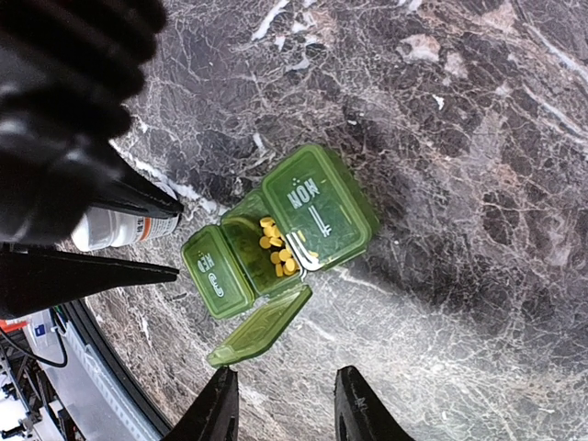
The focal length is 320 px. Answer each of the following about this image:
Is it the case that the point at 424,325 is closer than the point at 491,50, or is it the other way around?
the point at 491,50

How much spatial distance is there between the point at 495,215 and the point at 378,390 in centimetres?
9.5

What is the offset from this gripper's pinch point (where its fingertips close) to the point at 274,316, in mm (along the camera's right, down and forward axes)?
(-4, -20, 9)

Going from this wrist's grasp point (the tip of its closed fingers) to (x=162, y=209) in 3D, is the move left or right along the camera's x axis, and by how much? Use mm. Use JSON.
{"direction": "left", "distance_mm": 54}

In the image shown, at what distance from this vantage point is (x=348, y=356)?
13.6cm

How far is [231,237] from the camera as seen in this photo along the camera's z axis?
135 mm

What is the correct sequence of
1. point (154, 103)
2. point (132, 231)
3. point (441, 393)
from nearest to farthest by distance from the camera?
point (441, 393)
point (132, 231)
point (154, 103)

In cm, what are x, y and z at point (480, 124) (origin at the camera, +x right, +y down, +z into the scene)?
(7.0, -3.5, 9.5)

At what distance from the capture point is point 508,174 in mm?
92

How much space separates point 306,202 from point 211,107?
84 mm

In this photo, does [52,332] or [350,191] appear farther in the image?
[52,332]

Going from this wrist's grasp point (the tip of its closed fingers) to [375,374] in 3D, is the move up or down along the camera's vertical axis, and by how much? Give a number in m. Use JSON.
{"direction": "down", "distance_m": 0.019}

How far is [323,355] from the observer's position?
5.63 inches

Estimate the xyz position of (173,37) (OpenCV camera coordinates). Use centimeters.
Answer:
(-6.9, -11.4, 16.4)

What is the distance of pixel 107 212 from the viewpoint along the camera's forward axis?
13.7 cm

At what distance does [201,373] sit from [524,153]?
22.1 cm

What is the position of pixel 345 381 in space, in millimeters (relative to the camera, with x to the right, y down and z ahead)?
(18, 47, 83)

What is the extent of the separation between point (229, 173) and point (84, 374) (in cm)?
39.0

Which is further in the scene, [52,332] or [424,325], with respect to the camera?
[52,332]

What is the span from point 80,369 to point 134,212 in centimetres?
37.2

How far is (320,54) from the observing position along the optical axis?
121 millimetres

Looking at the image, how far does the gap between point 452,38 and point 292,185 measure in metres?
0.084

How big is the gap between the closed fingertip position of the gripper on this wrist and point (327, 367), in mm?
57

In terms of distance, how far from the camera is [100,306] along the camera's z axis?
26.5 centimetres

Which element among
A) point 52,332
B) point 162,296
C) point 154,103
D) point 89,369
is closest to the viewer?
point 154,103

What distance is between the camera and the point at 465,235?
0.340 feet

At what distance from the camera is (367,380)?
5.22 inches
